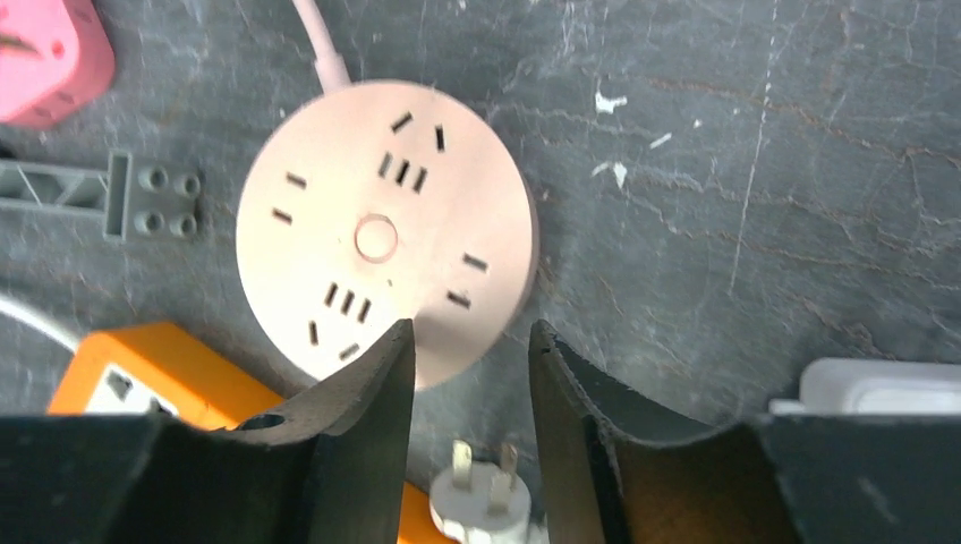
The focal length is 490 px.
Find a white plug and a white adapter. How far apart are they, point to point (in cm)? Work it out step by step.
White plug: pixel (478, 490), depth ~ 16.7 cm
White adapter: pixel (389, 221), depth ~ 15.6 cm
Difference across the image ~ 9.5 cm
Depth difference = 16.7 - 15.6 = 1.1 cm
Total distance = sqrt(difference across the image**2 + depth difference**2) = sqrt(9.5**2 + 1.1**2) = 9.6 cm
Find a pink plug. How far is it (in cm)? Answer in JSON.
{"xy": [54, 78], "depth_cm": 19.2}
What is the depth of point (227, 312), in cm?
19.9
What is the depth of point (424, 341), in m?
0.153
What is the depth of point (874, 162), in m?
0.157
